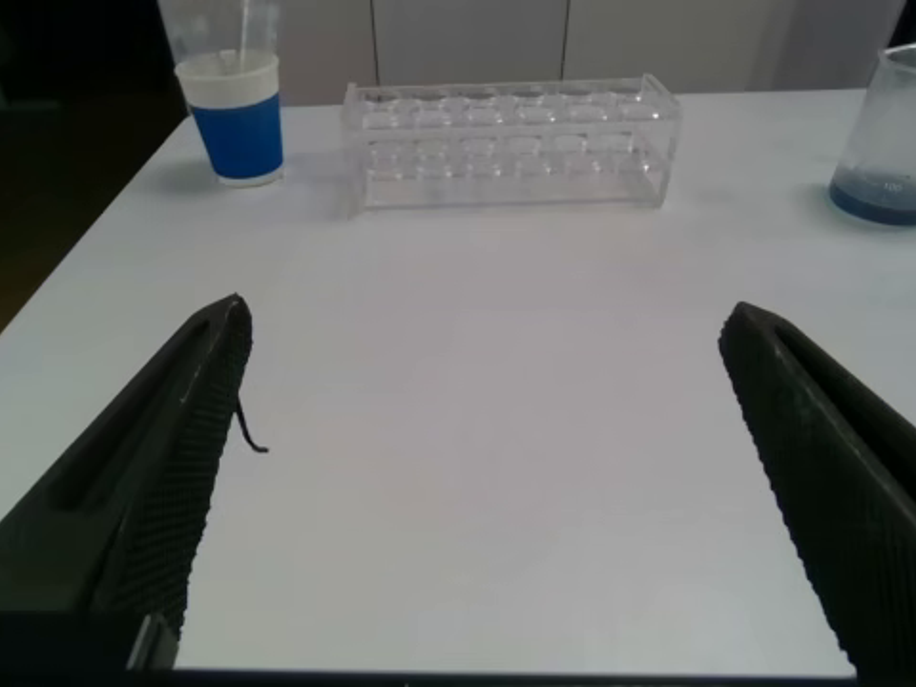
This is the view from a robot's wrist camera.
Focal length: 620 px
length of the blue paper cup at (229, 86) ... 10.1 cm
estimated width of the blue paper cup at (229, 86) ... 6.3 cm
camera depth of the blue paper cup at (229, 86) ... 45.1 cm
